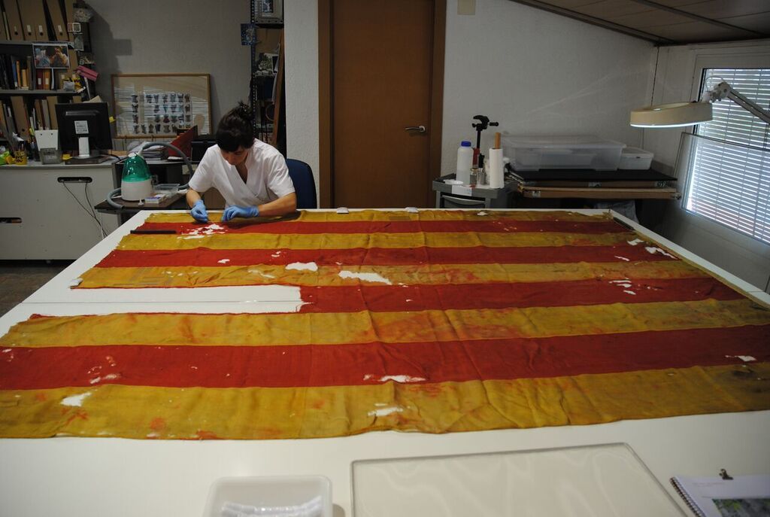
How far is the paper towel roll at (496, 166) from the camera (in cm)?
343.0
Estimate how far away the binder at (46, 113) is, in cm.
520.7
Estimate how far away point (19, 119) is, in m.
5.164
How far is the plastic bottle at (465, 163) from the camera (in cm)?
356.8
